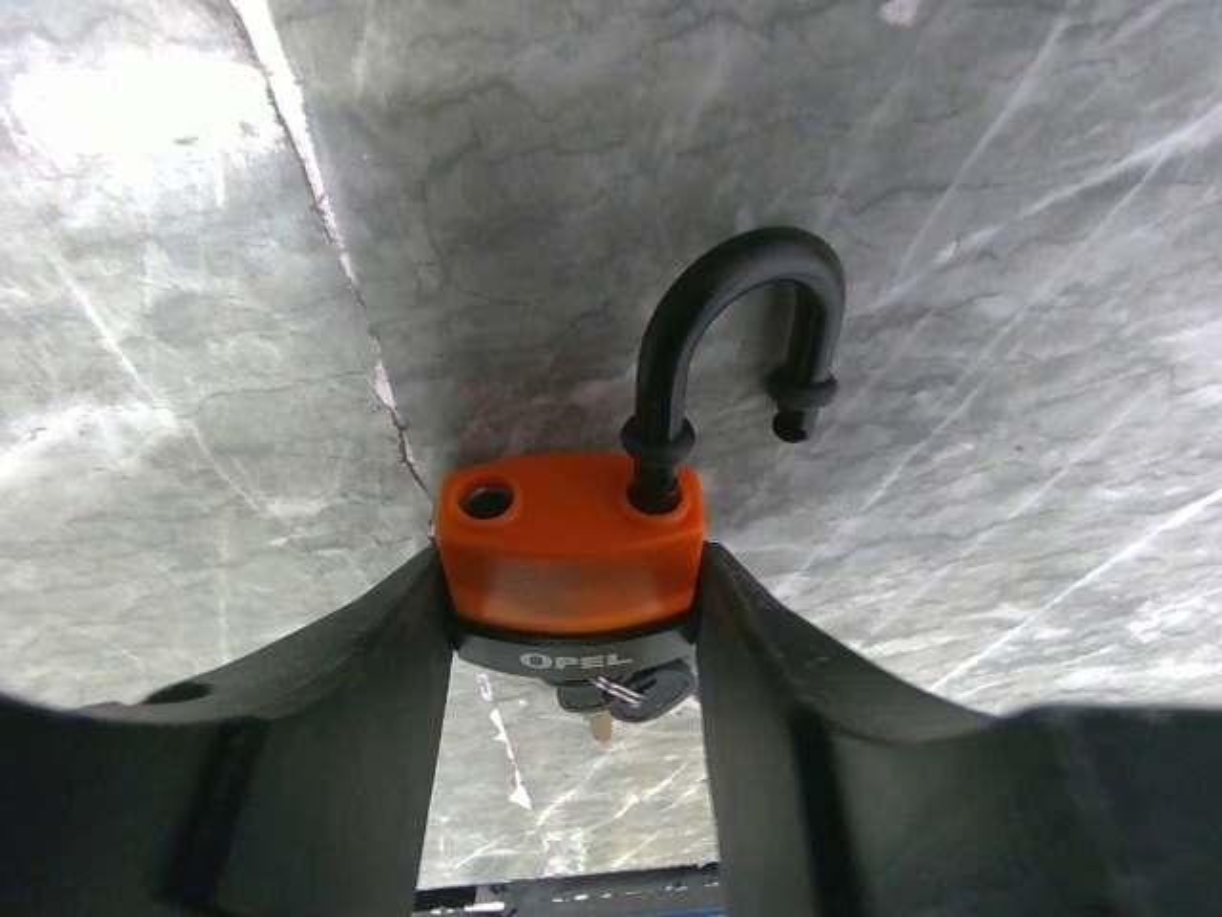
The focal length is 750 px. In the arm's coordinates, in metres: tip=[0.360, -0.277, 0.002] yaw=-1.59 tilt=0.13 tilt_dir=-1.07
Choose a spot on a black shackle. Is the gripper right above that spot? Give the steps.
Black shackle: at (757, 258)
Where the gripper would land: (578, 552)
Offset right in the picture: about 0.024 m
Offset up in the picture: about 0.071 m
Picture right, in the arm's axes = (cos(yaw), sin(yaw)) = (cos(-1.59), sin(-1.59)) = (-0.019, -1.000)
Picture up, in the arm's axes = (-sin(yaw), cos(yaw)) = (1.000, -0.019)
Move = offset right * picture right + offset up * picture up = 0.024 * (-0.019, -1.000) + 0.071 * (1.000, -0.019) = (0.071, -0.025) m
Goal = tip + move = (0.360, -0.277) + (0.071, -0.025) = (0.431, -0.302) m
Length of the move = sqrt(0.071^2 + (-0.025)^2) = 0.075 m
Lined up (within 0.02 m)? 0.075 >= 0.02, so no
